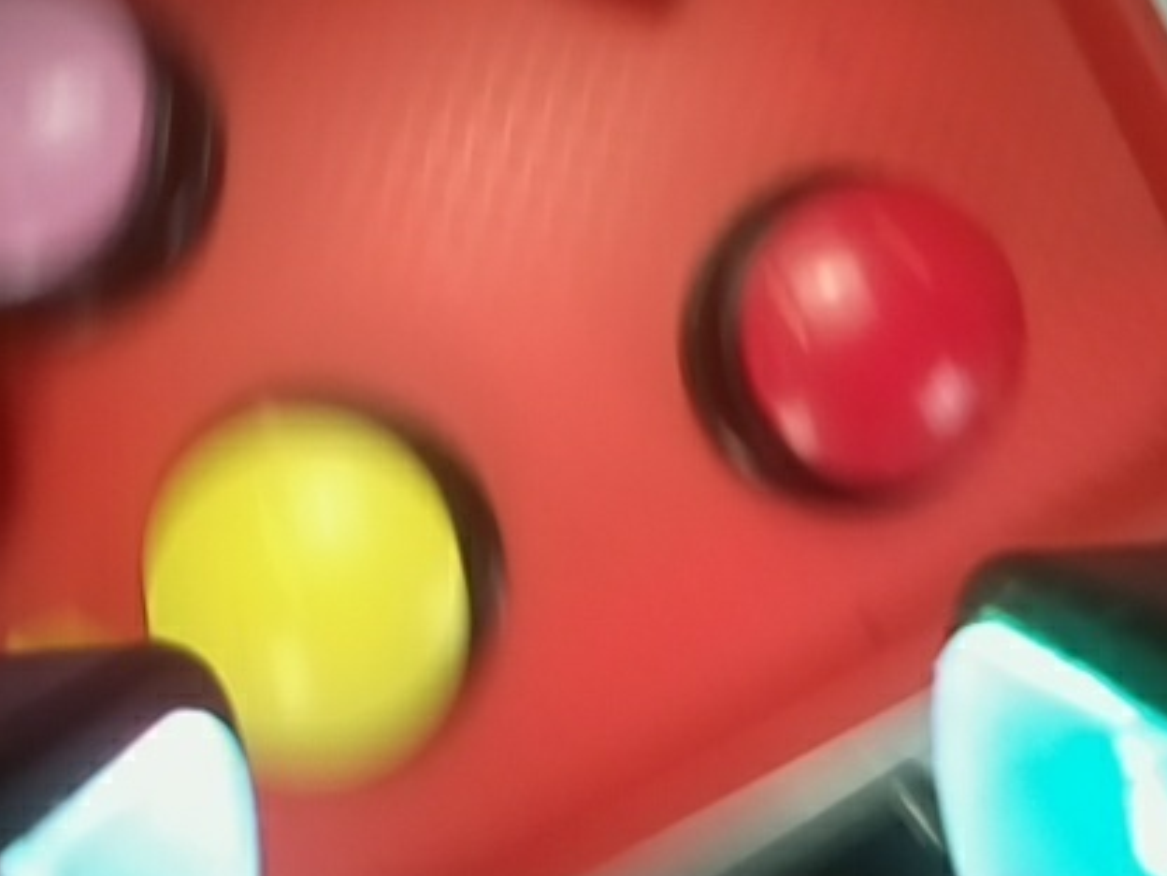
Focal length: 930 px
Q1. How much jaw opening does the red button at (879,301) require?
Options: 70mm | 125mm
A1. 70mm

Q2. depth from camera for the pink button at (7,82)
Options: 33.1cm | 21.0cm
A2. 21.0cm

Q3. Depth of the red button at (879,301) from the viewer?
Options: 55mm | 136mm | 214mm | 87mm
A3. 214mm

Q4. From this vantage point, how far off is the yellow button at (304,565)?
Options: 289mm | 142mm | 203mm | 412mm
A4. 203mm

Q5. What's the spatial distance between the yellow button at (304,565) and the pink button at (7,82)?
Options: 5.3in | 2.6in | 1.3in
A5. 5.3in

